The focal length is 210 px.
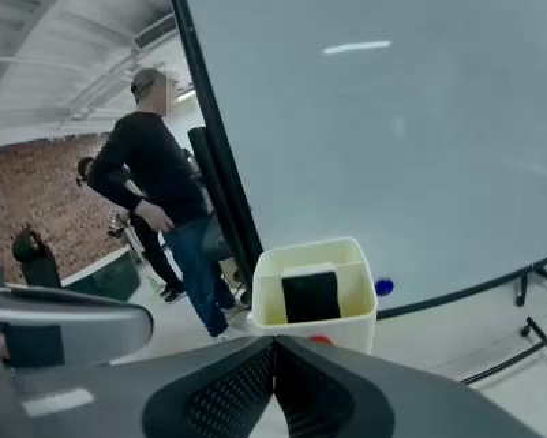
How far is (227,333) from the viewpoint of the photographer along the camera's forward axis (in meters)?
1.15

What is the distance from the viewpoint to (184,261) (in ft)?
3.32

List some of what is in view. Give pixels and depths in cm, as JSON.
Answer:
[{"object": "box", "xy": [314, 295], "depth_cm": 18.2}]

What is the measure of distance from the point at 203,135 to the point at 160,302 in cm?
242.1

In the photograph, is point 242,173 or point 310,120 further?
point 242,173

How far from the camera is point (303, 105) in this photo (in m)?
0.20

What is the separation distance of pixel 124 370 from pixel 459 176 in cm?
32.6

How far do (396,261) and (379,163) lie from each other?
5.27 inches

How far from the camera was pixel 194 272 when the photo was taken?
1.03 meters

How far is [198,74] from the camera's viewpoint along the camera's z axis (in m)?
0.20

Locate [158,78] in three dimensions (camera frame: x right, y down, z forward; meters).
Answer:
(-0.520, -0.654, 0.786)

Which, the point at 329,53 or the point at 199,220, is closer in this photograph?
the point at 329,53

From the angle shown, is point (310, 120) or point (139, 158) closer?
point (310, 120)

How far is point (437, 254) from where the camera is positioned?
9.30 inches

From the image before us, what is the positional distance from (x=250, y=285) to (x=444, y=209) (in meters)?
0.27

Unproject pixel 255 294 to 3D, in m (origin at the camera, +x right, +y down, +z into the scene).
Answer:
(-0.018, 0.076, 0.200)

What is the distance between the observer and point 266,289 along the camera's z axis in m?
0.21

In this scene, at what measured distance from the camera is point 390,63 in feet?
0.55
